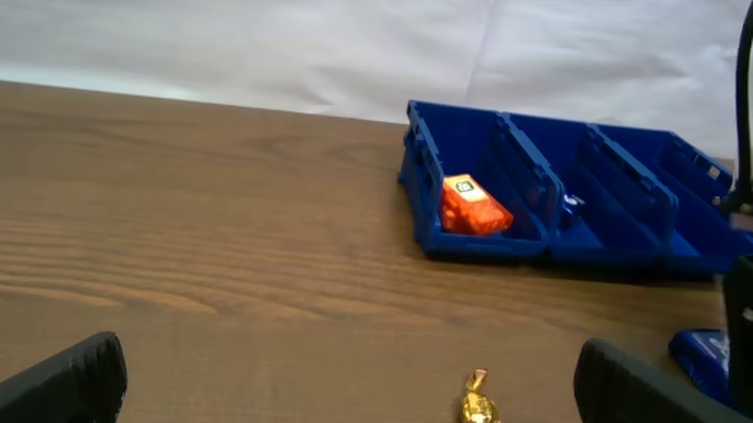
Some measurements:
Question: Euclidean distance, fingertips → the orange plastic mint box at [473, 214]? Round it.
Answer: approximately 0.31 m

Question: Euclidean distance, fingertips → the gold candy? Round it.
Answer: approximately 0.21 m

Question: Euclidean distance, fingertips → the blue three-compartment plastic tray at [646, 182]? Round it.
Answer: approximately 0.40 m

